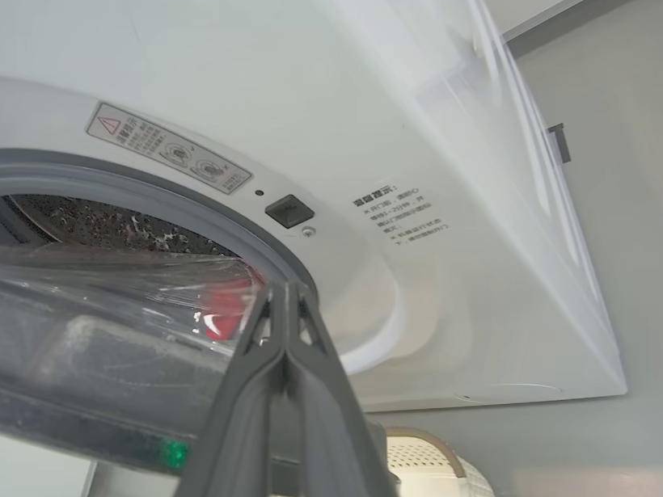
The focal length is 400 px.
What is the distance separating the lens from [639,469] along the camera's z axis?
1.435 feet

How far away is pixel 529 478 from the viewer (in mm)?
478

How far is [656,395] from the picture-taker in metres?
0.47

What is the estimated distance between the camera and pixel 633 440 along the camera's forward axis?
454 mm

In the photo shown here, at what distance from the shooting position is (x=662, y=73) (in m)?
0.69

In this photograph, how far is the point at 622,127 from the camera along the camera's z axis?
679mm

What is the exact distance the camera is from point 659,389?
46.9 centimetres

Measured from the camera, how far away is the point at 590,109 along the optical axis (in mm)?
730

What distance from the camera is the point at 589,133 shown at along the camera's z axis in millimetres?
703
